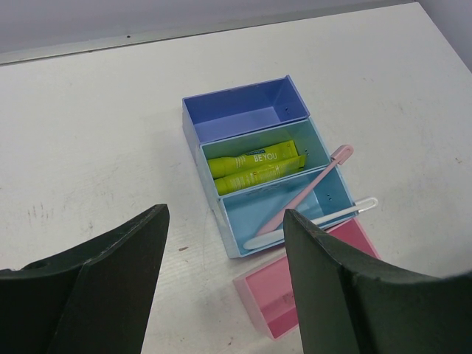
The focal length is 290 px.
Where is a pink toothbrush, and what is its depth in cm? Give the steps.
Pixel: (344, 151)
Endpoints: (262, 234), (350, 146)
Apparent size = sqrt((350 - 262)^2 + (234 - 146)^2) = 124 px
True size ≈ 16.5 cm
Distance from the camera = focal length * true size / apparent size = 290 * 16.5 / 124 = 38.6 cm
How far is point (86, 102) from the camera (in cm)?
44.0
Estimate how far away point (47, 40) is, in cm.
47.4
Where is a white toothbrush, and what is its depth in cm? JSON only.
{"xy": [364, 204], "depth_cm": 36.3}
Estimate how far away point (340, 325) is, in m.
0.068
